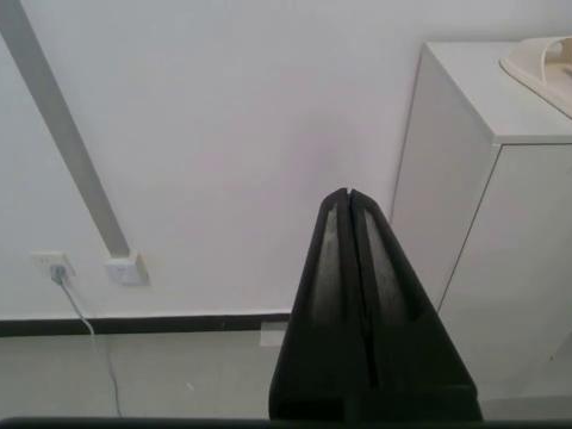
For this image, is the camera closer to the point at (443, 126) or not, when compared with the point at (110, 209)?
1. Yes 2. No
1.

nearer the camera? the point at (154, 283) or the point at (122, 142)
1. the point at (122, 142) 2. the point at (154, 283)
1.

From the camera's point of view, is the wall socket near (53, 261) more than 20 in away?
1. No 2. Yes
2.

Can you estimate how far the wall socket near (53, 261) is from the point at (20, 411)?
1. 15 in 2. 30 in
1.

Now find how far the point at (443, 126) is from the point at (505, 411).
1. 33 in 2. 19 in 3. 57 in 4. 100 in
1.

Need to know if the point at (505, 411) is further from the camera than the point at (222, 161).
1. No 2. Yes
2.

Checking: how far is the point at (20, 411) from my camera right now?
1. 40 in 2. 25 in 3. 16 in 4. 63 in
1.

